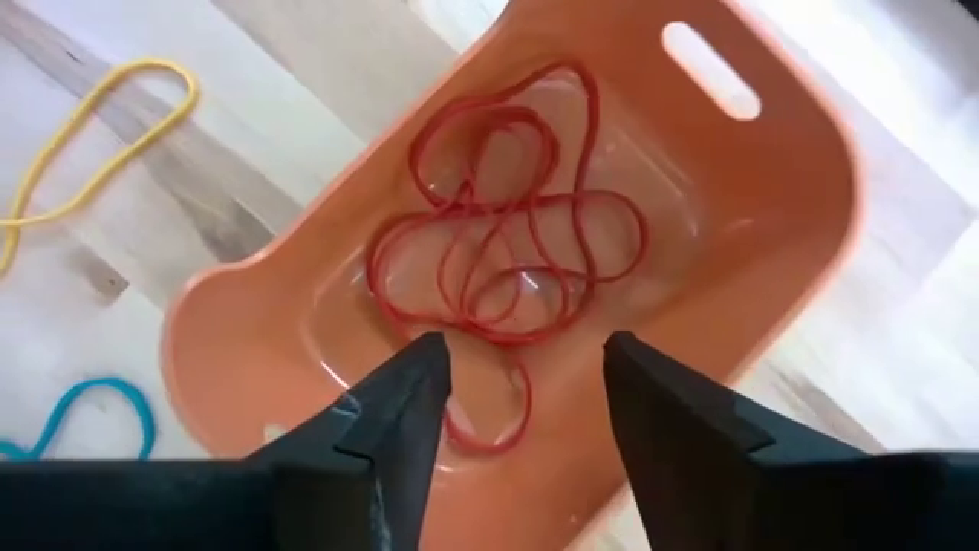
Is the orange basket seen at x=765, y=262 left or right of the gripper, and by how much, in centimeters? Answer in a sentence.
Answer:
The horizontal offset in the image from the tool tip to the orange basket seen at x=765, y=262 is 6 cm right.
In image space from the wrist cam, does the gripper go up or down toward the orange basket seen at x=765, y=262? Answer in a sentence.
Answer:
Aiming the end effector at the orange basket seen at x=765, y=262 requires, in the camera image, a move up.
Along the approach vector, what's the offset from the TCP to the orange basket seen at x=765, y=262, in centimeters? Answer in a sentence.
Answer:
Counting only the direction the gripper points, the orange basket seen at x=765, y=262 is ahead of the jaw tips by 3 cm.
